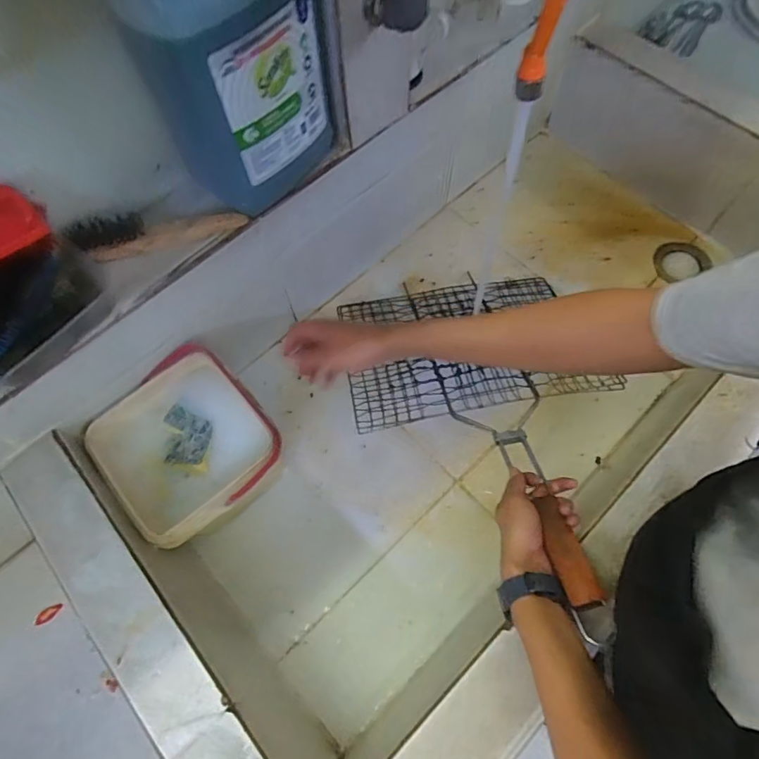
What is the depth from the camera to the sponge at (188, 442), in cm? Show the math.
Edges: (188, 407), (188, 470)
Physical span parallel to the image plane ≈ 9.1 cm
Apparent span = 470 − 407 = 63 px
Focal length ≈ 470 px
Depth = focal length × physical span ÷ apparent span = 470 × 9.1 ÷ 63 = 67.9 cm
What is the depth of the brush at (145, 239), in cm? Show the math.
Edges: (65, 238), (250, 220)
Physical span parallel to the image plane ≈ 22.1 cm
Apparent span = √((250 − 65)² + (238 − 220)²) = 186 px
Depth = focal length × physical span ÷ apparent span = 470 × 22.1 ÷ 186 = 55.8 cm
